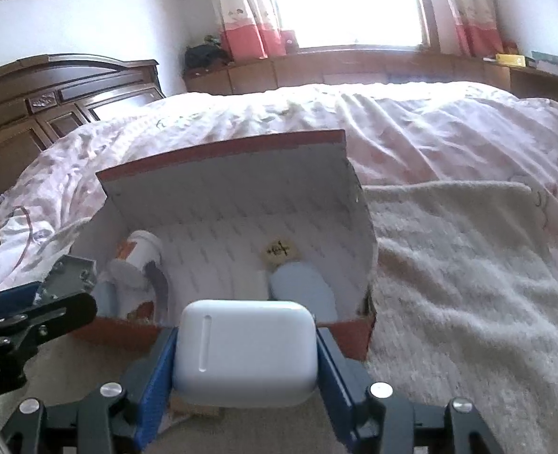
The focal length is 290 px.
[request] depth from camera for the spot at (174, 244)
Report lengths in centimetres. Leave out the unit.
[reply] 29.5
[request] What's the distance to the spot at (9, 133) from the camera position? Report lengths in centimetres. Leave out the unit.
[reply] 70.2
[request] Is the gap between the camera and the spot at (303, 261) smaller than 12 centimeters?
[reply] no
